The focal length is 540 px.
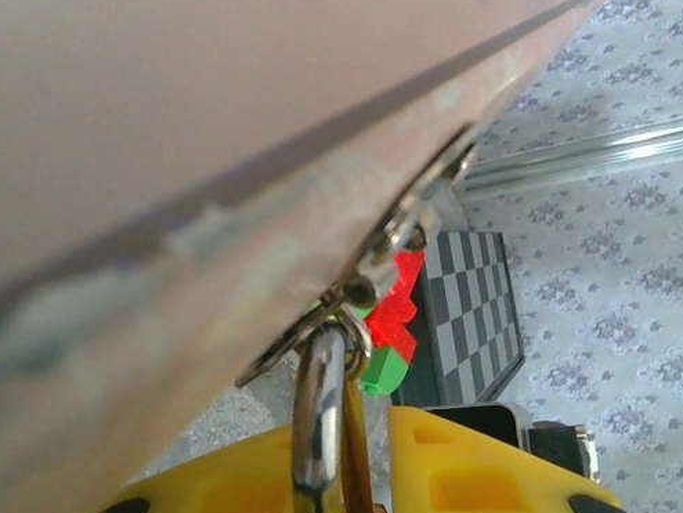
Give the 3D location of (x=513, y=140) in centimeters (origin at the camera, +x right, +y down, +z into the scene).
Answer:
(24.5, -16.6, 76.5)

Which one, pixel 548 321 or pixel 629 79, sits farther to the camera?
pixel 548 321

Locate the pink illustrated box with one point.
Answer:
[173, 111]

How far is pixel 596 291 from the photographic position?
2.375 ft

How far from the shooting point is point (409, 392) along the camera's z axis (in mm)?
441

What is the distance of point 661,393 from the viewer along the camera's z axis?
2.141 ft

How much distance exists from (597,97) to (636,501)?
487 millimetres

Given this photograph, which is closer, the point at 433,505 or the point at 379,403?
the point at 433,505

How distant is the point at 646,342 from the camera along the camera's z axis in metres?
0.676

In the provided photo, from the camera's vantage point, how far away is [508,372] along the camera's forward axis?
0.646m

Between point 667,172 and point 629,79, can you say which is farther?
point 667,172

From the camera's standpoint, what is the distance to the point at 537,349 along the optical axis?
0.738 meters

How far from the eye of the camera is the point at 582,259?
2.446ft

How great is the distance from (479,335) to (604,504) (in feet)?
1.679

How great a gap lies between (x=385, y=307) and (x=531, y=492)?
11.62 inches

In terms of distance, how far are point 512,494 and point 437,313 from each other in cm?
39.0

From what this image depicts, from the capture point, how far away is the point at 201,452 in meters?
0.255

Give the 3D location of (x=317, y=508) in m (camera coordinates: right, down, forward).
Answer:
(-0.003, 0.028, 0.062)
